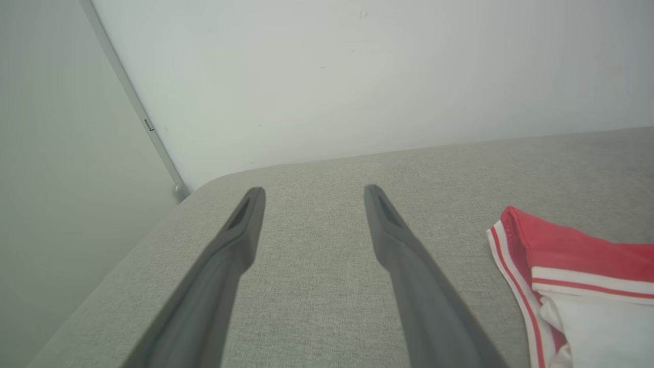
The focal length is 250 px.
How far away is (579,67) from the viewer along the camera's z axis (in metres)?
0.527

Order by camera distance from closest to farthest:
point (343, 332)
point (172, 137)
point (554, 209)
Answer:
point (343, 332) → point (554, 209) → point (172, 137)

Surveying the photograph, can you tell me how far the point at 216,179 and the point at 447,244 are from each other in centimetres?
48.4

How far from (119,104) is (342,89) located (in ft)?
2.031

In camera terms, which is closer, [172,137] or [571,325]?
[571,325]

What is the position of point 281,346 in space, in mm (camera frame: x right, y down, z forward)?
(-38, 143, 206)

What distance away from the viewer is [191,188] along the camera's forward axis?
34.91 inches

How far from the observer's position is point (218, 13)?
58.8 cm

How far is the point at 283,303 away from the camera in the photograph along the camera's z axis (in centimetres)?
23.8

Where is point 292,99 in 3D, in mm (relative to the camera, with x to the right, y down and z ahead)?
(-91, -205, 667)

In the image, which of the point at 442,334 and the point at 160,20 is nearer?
the point at 442,334

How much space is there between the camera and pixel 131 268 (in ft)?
1.111

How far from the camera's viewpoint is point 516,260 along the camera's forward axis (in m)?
0.212

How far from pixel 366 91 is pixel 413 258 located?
61.1 cm

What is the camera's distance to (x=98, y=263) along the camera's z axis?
59.6 cm

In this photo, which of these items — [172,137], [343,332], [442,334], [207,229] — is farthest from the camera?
[172,137]

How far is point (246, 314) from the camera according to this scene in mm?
235

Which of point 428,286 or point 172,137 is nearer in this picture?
point 428,286

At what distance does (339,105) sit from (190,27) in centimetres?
42.3

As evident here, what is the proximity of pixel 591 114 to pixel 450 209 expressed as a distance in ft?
1.941

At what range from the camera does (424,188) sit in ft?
1.144

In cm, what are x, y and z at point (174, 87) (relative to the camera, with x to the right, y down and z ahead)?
(-43.4, -25.3, 69.9)

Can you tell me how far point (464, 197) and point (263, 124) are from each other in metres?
0.565
